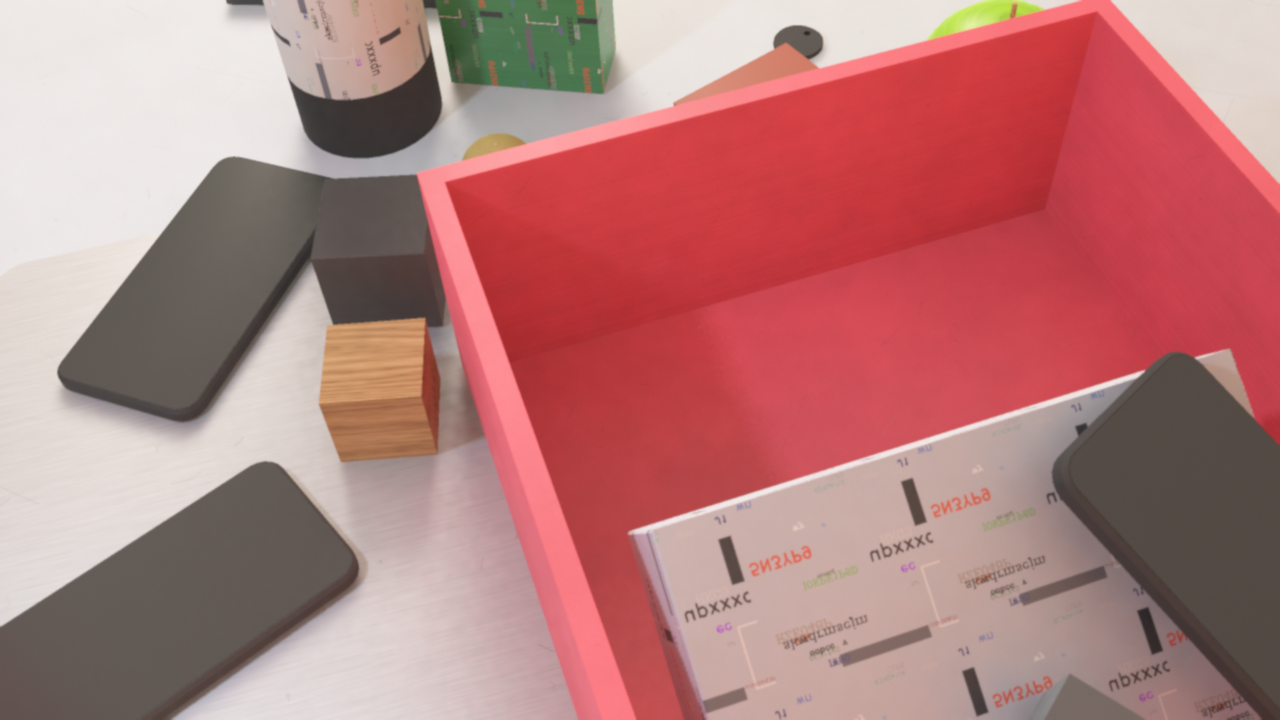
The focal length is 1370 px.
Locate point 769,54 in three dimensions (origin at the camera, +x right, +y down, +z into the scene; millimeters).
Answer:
(66, -155, 695)

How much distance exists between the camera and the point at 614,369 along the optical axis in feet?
2.015

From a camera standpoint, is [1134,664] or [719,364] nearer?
[1134,664]

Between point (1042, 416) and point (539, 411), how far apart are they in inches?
9.48

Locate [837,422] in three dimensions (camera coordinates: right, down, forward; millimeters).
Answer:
(85, 27, 591)

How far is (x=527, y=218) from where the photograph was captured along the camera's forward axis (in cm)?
55.5

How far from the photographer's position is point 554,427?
59.6 centimetres

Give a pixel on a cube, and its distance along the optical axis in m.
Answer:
[377, 252], 0.600 m

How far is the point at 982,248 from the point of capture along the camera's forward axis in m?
0.650

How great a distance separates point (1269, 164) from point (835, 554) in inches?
15.72

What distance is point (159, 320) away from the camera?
63.8 cm

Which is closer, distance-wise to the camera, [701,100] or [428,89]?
[701,100]

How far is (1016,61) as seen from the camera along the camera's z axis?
1.903 ft

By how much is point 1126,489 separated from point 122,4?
65.3 cm

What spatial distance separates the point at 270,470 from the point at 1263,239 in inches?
16.02

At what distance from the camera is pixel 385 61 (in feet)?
2.208

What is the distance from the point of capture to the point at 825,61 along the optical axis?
74.7 cm

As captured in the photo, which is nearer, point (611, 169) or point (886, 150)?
point (611, 169)
